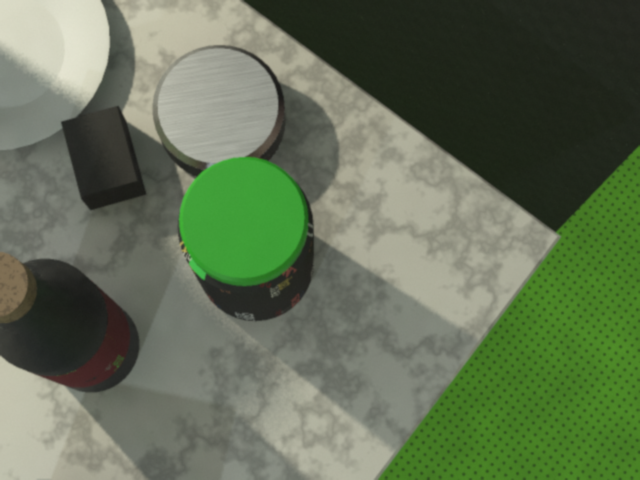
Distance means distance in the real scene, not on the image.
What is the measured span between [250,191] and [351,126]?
6.62 inches

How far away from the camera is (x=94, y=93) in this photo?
751 mm

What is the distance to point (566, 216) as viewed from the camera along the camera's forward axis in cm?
111.9

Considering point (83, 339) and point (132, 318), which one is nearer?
point (83, 339)

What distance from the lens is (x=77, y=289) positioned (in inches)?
22.96

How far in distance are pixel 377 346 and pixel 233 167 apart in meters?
0.179

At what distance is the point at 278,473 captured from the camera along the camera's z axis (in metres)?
0.717

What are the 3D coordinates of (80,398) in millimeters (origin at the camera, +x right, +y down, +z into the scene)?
(-152, 101, 726)

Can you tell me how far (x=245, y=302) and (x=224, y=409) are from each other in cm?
10.1

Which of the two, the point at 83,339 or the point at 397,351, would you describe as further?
the point at 397,351

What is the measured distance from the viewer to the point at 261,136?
2.383 ft

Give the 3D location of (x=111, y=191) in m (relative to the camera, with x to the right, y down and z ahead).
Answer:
(-0.132, -0.031, 0.724)

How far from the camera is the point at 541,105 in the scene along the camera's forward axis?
3.073 feet

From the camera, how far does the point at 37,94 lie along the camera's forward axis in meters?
0.764

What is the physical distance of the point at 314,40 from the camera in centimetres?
118.4

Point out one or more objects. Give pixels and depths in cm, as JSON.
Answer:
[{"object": "jar", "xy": [248, 237], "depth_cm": 61.0}, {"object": "block", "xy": [103, 158], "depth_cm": 72.4}]
